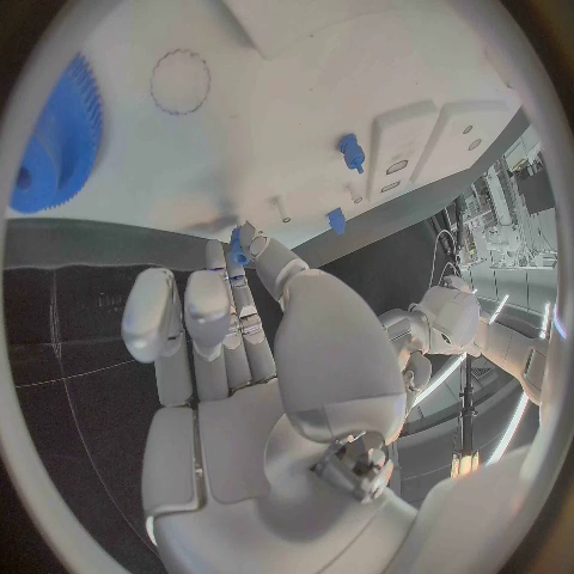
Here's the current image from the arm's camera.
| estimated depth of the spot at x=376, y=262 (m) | 0.63 |
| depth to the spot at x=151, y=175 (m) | 0.06 |
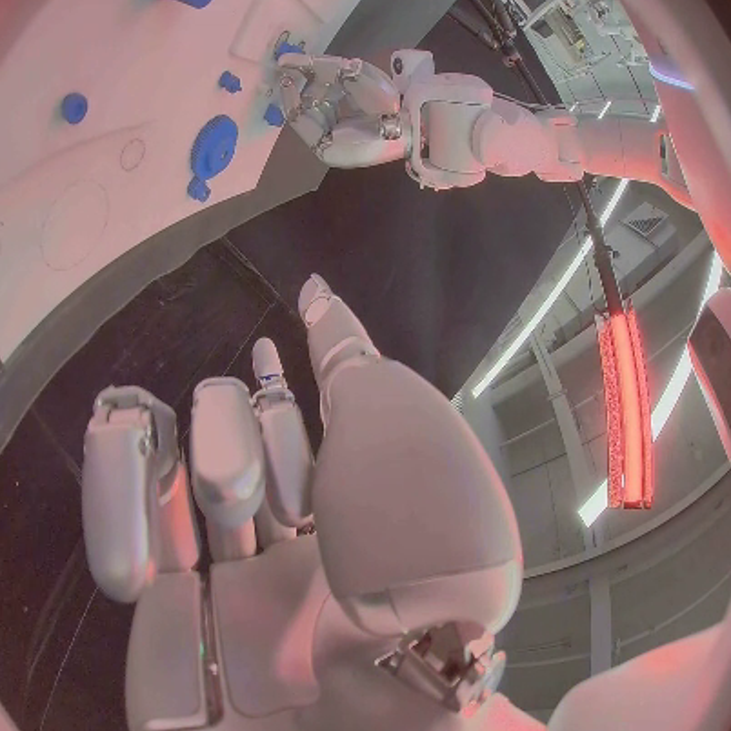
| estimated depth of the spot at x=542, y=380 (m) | 2.49 |
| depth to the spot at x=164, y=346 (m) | 0.58 |
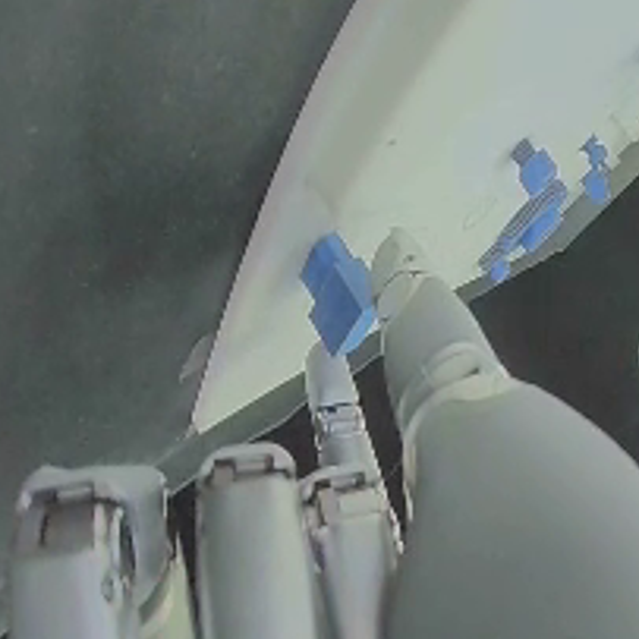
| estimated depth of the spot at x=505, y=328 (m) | 1.03 |
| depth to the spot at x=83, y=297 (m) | 0.09 |
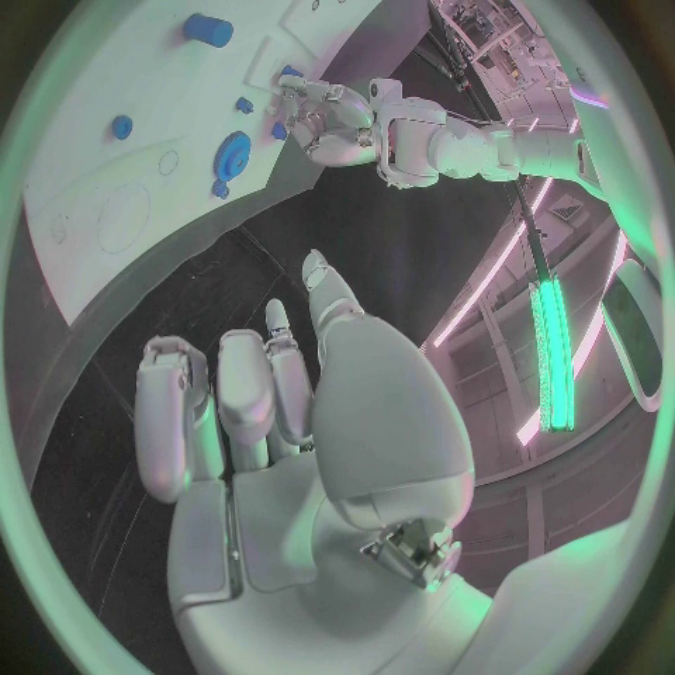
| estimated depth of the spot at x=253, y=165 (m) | 0.26 |
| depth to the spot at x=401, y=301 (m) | 1.20 |
